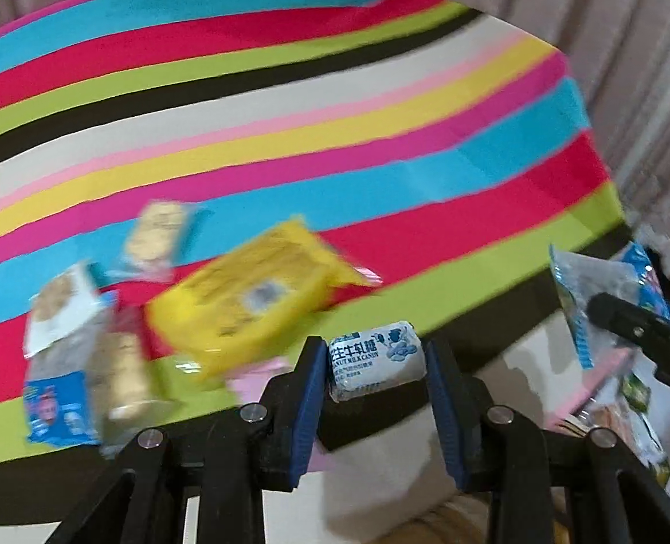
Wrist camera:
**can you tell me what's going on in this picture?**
a black gripper is holding a small wrapped candy above a colorful striped cloth with several snack packets on it, and part of another gripper holds a clear and blue wrapper at the right.

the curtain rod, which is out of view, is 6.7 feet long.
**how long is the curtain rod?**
the curtain rod is 6.7 feet long.

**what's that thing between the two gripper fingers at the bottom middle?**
a small wrapped candy with blue and white packaging

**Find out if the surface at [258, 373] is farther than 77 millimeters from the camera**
yes

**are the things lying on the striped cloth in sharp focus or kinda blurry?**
kinda blurry

